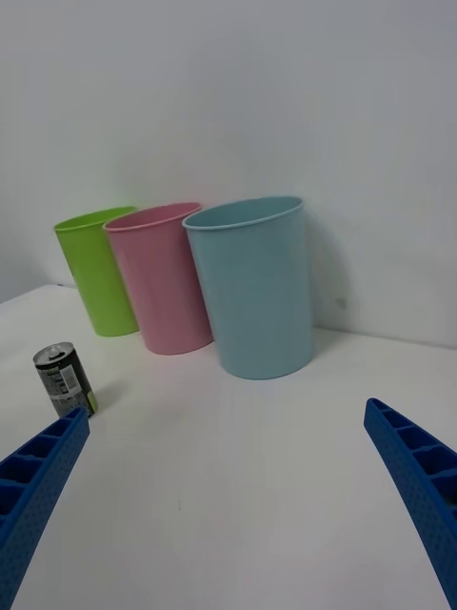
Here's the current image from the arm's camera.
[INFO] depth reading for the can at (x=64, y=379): 47.8 cm
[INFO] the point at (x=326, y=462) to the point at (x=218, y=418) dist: 14.4 cm
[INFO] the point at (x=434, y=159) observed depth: 43.1 cm
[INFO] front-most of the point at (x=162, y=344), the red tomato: not visible
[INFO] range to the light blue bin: 46.4 cm
